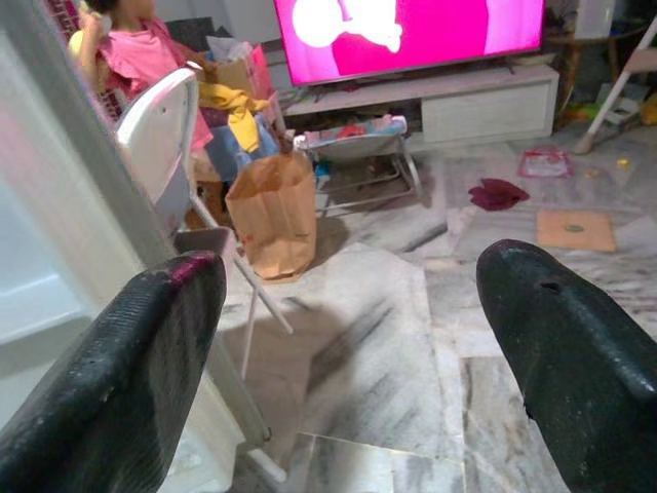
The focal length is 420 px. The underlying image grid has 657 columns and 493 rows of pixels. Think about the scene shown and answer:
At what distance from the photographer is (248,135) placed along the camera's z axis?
152.7 centimetres

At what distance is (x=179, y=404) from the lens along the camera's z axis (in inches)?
2.92

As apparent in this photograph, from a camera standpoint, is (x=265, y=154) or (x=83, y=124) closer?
(x=83, y=124)

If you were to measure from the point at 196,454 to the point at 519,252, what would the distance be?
56.6cm

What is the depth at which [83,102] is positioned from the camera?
36.2 cm

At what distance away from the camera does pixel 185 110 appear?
0.784 metres

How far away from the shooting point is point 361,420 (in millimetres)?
949

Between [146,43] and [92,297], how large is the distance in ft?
3.523

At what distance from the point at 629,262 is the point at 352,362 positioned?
2.783 feet

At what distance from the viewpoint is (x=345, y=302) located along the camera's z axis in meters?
1.274

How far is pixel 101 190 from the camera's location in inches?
14.72

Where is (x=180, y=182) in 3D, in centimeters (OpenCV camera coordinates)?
(-31.2, -12.9, 86.1)

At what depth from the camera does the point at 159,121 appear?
657 mm

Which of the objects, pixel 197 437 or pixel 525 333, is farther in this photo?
pixel 197 437

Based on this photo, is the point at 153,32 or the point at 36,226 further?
the point at 153,32

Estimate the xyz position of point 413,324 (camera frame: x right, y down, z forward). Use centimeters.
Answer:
(22.2, 21.7, 115.3)

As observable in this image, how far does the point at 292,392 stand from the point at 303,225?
1.704 feet

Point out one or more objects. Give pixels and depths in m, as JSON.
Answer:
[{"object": "brown paper bag", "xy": [274, 215], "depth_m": 1.297}]
